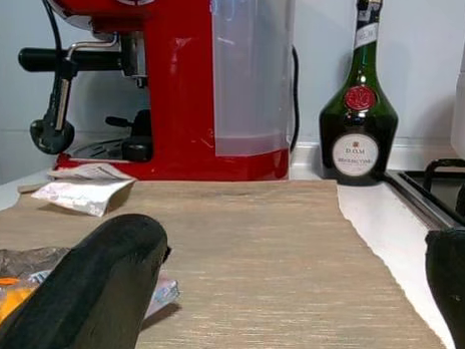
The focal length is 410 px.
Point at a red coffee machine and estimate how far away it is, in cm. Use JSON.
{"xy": [199, 35], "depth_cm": 38.3}
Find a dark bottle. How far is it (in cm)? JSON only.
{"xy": [358, 120], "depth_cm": 48.6}
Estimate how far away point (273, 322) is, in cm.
20.0
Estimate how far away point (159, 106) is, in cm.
40.4
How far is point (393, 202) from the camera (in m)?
0.428
